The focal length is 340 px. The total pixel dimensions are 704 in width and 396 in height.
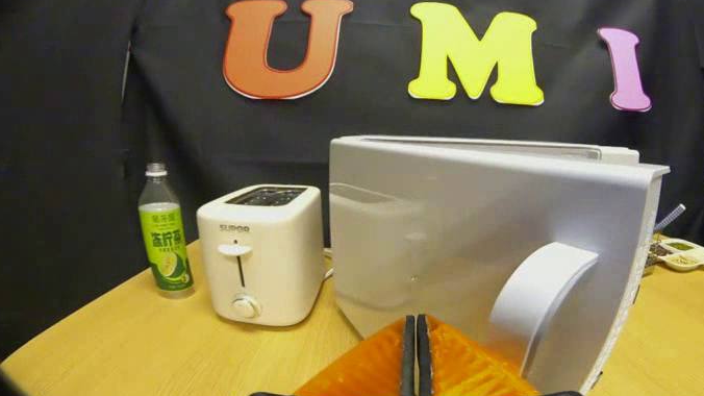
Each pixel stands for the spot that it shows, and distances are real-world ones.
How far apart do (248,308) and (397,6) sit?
781 millimetres

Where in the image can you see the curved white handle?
(537, 300)

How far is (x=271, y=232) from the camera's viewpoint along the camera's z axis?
344 millimetres

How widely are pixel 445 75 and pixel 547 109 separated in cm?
27.6

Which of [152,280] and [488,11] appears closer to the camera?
[152,280]

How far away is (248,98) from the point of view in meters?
0.739

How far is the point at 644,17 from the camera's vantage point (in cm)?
59.5

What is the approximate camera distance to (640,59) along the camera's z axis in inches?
24.62

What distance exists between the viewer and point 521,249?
0.130 m

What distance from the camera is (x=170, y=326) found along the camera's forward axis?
0.335 meters

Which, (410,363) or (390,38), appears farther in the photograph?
(390,38)

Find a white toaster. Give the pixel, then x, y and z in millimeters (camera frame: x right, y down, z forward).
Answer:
(258, 254), at (-101, 69, 344)

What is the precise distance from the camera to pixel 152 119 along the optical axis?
757 millimetres

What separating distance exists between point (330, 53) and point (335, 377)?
76.3 cm

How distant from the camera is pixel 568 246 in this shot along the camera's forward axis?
10.9 centimetres

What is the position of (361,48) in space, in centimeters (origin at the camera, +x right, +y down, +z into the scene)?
(0.9, -39.4, 70.7)

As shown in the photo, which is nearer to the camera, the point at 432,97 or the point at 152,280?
the point at 152,280

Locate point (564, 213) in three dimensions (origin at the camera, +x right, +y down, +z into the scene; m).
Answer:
(0.082, 0.008, 0.110)

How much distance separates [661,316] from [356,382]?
0.443 metres

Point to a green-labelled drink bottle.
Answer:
(162, 234)
